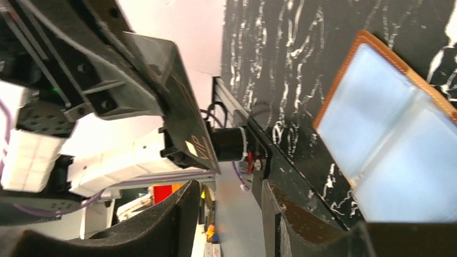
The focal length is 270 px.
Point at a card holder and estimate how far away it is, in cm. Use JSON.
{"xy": [422, 165], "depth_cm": 16.4}
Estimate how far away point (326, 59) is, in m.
0.27
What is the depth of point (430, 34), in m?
0.17
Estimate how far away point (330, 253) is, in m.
0.04
